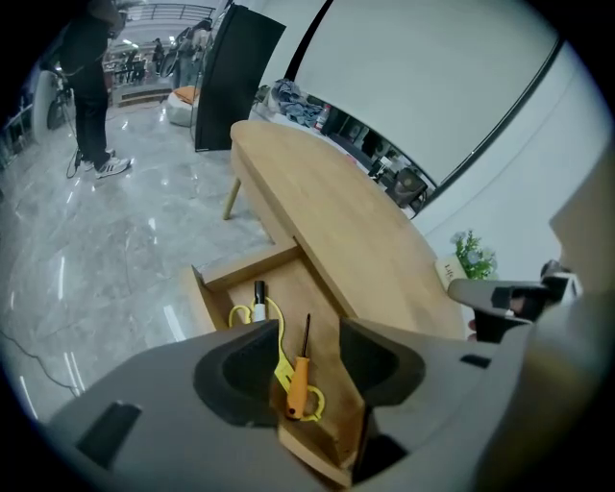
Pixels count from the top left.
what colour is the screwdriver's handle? orange
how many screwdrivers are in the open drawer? there's one screwdriver in the drawer.
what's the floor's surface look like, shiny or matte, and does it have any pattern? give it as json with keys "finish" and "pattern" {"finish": "shiny", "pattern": "marble-like veining"}
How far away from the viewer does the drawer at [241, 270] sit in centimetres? Approximately 19.3 centimeters.
